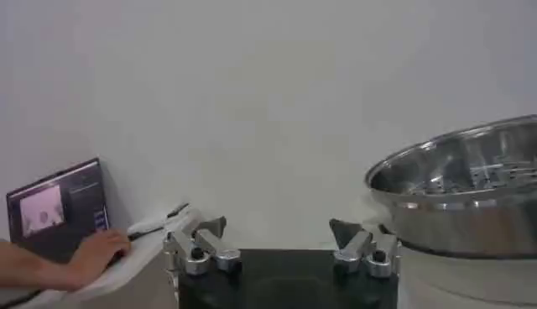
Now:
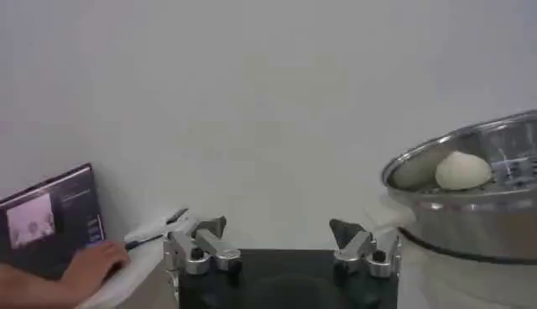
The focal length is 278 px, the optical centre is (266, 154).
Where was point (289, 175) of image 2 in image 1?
[285, 175]
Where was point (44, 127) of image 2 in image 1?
[56, 122]
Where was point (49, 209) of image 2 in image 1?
[59, 200]
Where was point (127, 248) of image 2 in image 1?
[129, 238]
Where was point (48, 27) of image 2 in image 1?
[62, 28]
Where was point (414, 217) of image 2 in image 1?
[390, 215]
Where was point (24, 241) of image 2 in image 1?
[35, 229]
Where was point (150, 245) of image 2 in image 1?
[151, 236]
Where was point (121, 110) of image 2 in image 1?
[128, 108]
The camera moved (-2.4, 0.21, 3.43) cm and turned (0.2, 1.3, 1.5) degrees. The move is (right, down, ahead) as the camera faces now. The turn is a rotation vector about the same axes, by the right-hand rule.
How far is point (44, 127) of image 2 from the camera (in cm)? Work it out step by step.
Same point in image 1: (56, 122)
Lens distortion: small
With the camera's turn undone = (56, 122) rotated by (-0.2, -1.3, -1.5) degrees = (45, 128)
Shift in x = 45 - 44 = 1 px, too small to triangulate
Depth by eye: about 82.1 cm
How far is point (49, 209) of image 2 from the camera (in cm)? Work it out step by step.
Same point in image 1: (59, 200)
Lens distortion: small
With the camera's turn undone = (59, 200) rotated by (-0.2, -1.3, -1.5) degrees = (50, 207)
Shift in y = 207 - 209 = -2 px, too small to triangulate
Depth by eye: about 82.3 cm
